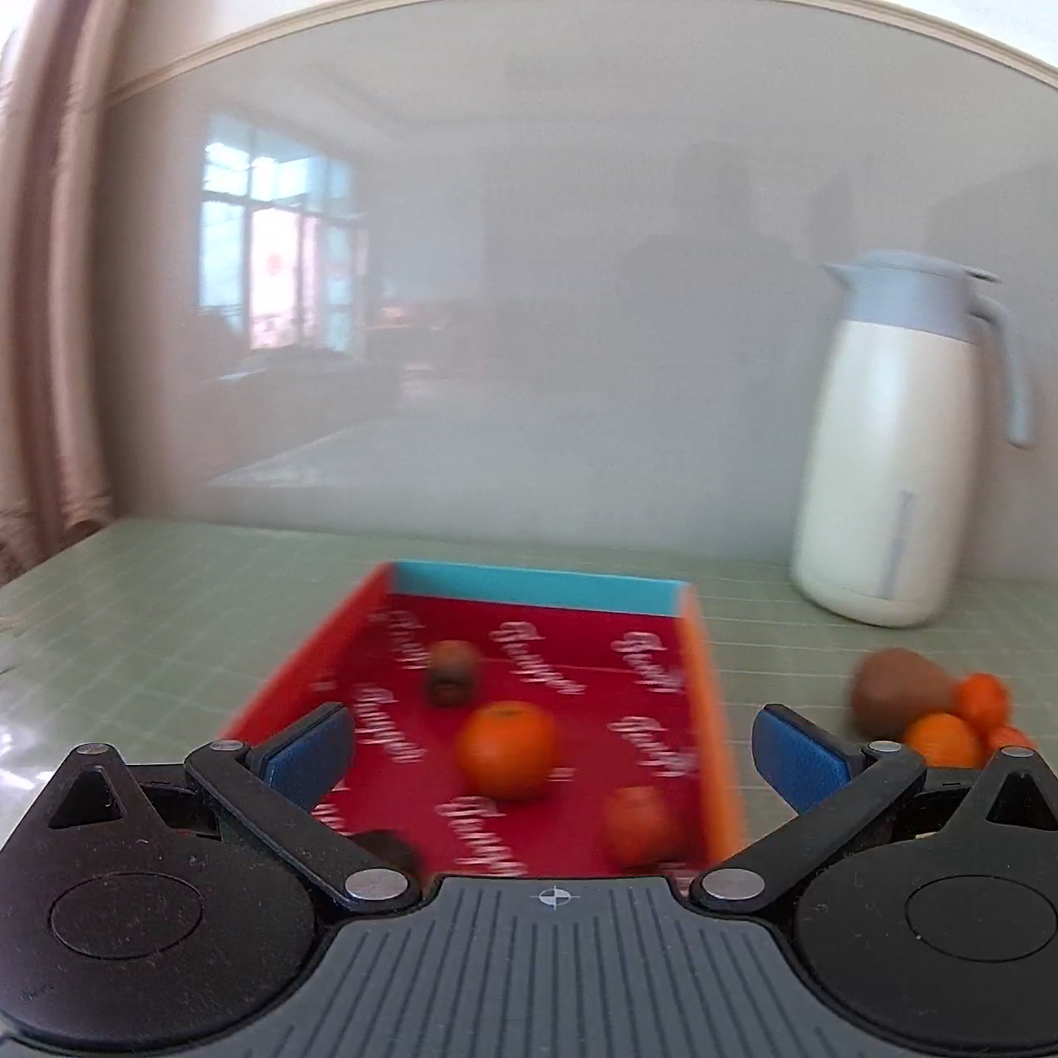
- Suppose the orange @ 508,744 slid a tiny bit left within the picture. Would its on-screen distance from the jug @ 897,424 grow?
= yes
- Is `depth(the jug @ 897,424) - depth(the orange @ 508,744)` positive or negative?
= positive
- Subtracting the camera distance of the jug @ 897,424 from that of the orange @ 508,744, is the result negative or positive?
= negative
- Which thirds line would the jug @ 897,424 have to cross the centre of the frame to reach: right or left?
= left
- If the items were numbered upward starting from the bottom of the picture, which of the orange @ 508,744 or the jug @ 897,424 gets the larger number?
= the jug
- Which of the orange @ 508,744 or the jug @ 897,424 survives longer if the picture is cropped downward from its top?
= the orange
